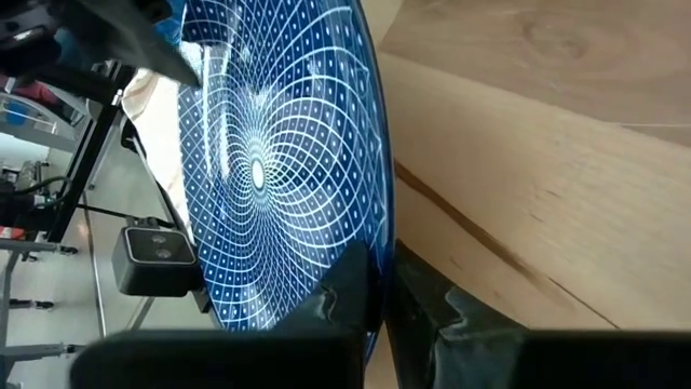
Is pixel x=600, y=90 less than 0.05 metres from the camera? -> No
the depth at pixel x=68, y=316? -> About 2.525 metres
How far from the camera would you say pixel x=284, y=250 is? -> About 0.168 metres
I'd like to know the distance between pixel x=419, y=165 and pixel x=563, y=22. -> About 0.077 metres
